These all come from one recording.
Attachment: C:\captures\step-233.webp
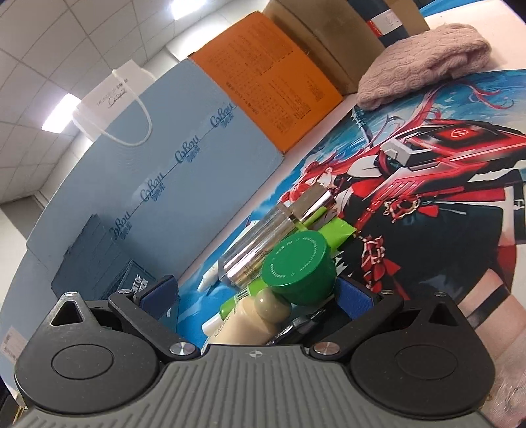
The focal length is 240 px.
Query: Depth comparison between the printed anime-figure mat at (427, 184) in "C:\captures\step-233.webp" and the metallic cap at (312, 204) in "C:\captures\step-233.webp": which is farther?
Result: the metallic cap
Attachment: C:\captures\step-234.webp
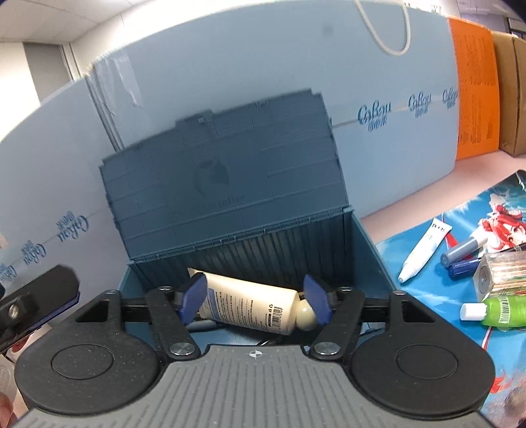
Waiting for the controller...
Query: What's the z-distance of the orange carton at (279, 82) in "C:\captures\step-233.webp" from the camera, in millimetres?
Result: 447 mm
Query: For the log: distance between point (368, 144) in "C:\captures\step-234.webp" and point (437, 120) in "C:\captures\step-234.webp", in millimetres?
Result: 147 mm
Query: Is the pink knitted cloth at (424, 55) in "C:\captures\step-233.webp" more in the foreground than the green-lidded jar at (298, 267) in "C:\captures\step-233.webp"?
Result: no
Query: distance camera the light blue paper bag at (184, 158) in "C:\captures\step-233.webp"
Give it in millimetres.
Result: 395 mm
